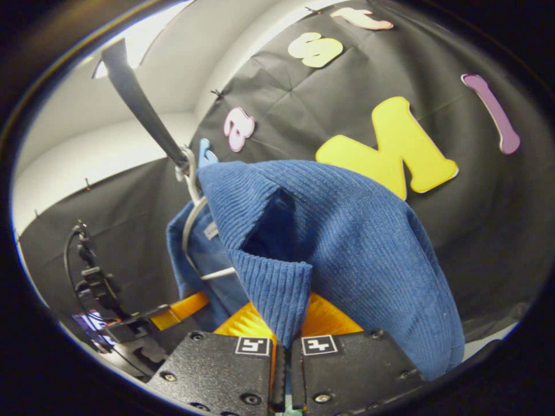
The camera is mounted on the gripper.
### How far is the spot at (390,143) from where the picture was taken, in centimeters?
Its depth is about 39.9cm.

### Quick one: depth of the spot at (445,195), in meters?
0.337m or so.

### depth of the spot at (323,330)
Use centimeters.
7.8cm.

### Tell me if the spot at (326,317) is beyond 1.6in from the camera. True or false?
True.

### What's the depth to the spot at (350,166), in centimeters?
I'd say 49.6cm.

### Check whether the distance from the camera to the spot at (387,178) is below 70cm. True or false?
True.

